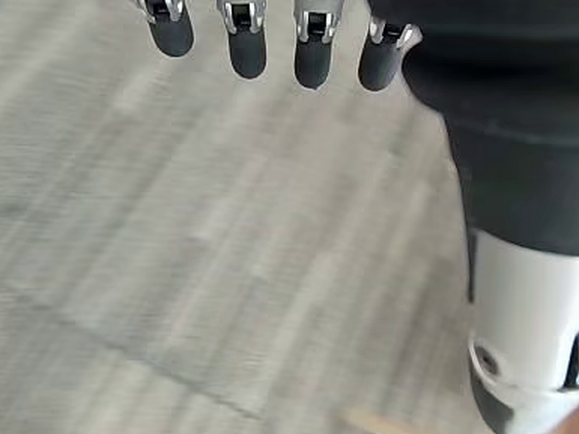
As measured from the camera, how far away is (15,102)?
537 millimetres

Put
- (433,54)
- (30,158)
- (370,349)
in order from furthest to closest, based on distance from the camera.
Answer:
(370,349) → (30,158) → (433,54)

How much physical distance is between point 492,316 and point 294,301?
0.65 m

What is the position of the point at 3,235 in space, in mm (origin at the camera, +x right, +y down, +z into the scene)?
(-320, 20, 524)

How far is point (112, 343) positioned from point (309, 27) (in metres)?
0.52

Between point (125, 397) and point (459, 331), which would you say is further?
point (459, 331)

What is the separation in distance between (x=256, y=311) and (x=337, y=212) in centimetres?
21.4

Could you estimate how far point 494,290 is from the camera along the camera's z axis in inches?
2.94

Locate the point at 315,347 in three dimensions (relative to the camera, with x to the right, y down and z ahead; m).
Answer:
(0.040, 0.201, 0.735)

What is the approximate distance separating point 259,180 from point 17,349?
0.37 meters

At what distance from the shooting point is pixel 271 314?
2.287ft

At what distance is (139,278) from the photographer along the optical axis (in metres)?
0.60

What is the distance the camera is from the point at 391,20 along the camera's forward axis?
65 millimetres

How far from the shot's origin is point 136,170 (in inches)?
23.80

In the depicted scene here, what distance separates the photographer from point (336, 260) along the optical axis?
2.519 feet

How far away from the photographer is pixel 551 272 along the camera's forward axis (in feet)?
0.22

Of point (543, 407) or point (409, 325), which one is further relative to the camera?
point (409, 325)

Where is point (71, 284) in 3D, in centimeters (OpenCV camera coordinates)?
(-25.8, 8.0, 55.8)

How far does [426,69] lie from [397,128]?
0.83 meters

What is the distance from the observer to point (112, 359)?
57.7 centimetres

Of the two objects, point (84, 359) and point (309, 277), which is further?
point (309, 277)

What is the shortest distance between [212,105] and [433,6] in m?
0.64

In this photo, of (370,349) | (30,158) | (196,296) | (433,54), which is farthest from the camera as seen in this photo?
(370,349)
